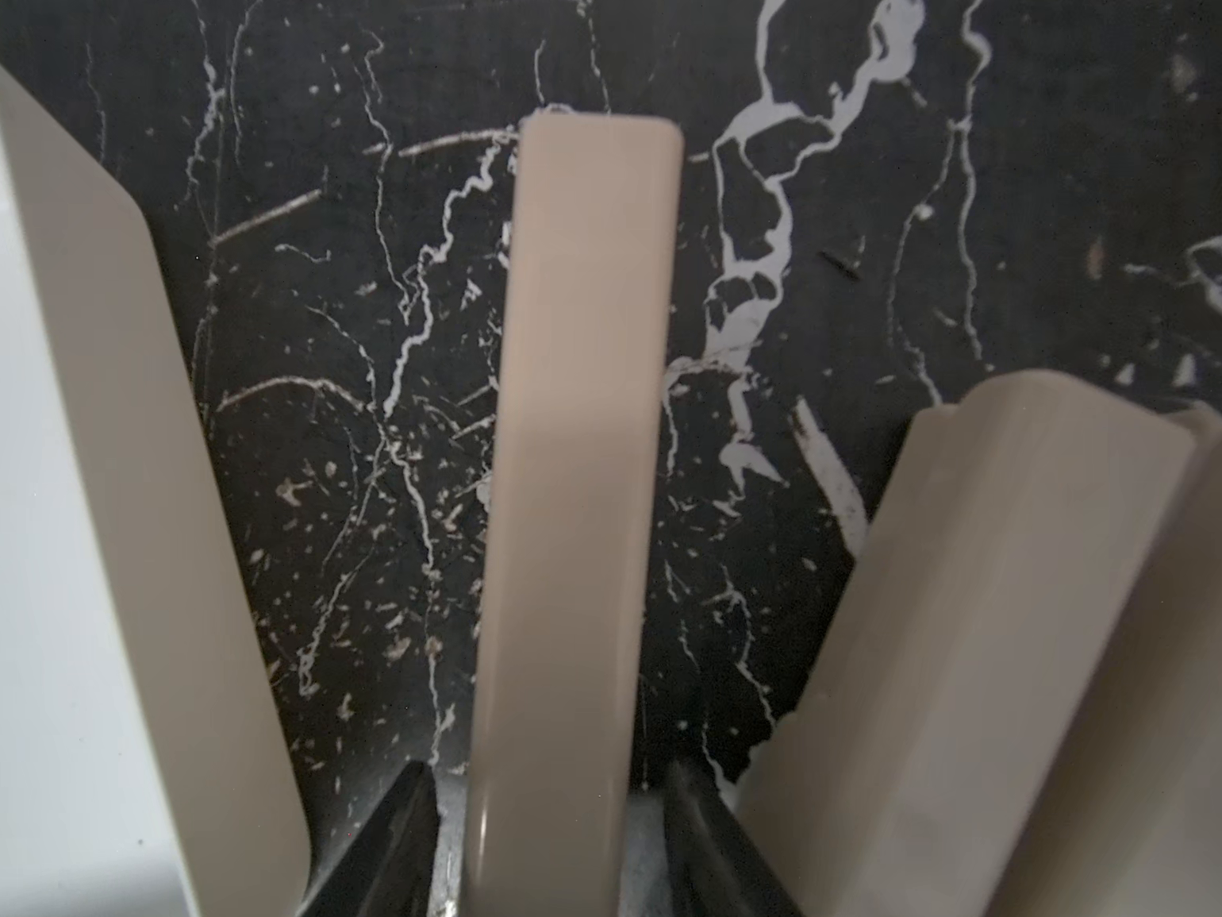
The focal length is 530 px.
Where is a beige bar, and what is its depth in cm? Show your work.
Position in the image: (599, 167)
Edges: (488, 529), (648, 543)
Size in pixels = √((648 − 488)² + (543 − 529)²) = 161 px
Actual size ≈ 2.6 cm
Distance = focal length × actual size ÷ size in pixels = 530 × 2.6 ÷ 161 = 8.6 cm
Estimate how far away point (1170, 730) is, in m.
0.08
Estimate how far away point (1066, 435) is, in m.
0.08
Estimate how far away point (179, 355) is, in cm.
12.2
